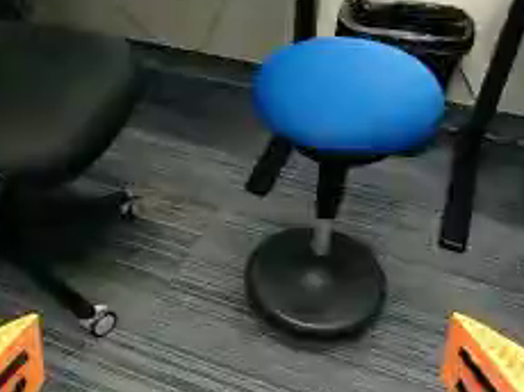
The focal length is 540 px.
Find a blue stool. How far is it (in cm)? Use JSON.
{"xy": [340, 101], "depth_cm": 84.3}
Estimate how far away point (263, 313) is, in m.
1.168
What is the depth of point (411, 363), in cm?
114.0
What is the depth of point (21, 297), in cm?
126.7
